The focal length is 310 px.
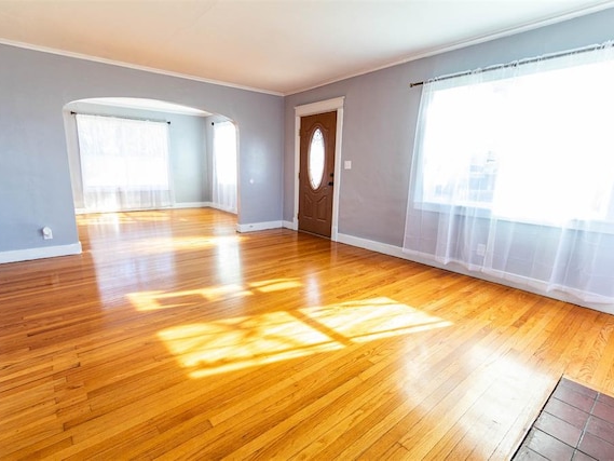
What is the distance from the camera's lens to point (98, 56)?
401 cm

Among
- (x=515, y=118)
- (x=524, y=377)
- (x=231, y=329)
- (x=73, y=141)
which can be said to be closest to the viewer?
(x=524, y=377)

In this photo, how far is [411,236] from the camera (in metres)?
4.12

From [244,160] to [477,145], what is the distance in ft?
12.6

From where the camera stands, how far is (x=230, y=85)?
5306mm

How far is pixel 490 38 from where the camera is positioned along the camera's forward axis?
3.25m

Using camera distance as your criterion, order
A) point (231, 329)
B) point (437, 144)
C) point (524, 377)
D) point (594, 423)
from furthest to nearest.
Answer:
point (437, 144)
point (231, 329)
point (524, 377)
point (594, 423)

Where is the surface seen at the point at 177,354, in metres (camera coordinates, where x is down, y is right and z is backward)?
(0.83, -0.86, -2.06)

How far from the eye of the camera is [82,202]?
7424mm

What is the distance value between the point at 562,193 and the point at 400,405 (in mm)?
2522

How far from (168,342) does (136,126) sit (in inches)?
291

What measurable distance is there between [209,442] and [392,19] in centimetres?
350

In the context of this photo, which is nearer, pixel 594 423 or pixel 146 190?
pixel 594 423

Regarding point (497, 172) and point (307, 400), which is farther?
point (497, 172)

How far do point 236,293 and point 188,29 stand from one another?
273 centimetres

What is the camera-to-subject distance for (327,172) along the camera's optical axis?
211 inches

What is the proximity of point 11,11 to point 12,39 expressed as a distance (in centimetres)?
88

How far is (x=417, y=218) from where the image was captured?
4.03 meters

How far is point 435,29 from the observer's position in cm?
313

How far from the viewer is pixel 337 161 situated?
5.11m

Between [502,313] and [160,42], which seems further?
[160,42]

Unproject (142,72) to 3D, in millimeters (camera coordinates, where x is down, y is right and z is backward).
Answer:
(-2253, -2347, -4438)

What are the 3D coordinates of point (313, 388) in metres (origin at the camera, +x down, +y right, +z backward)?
(0.90, 0.04, -1.78)
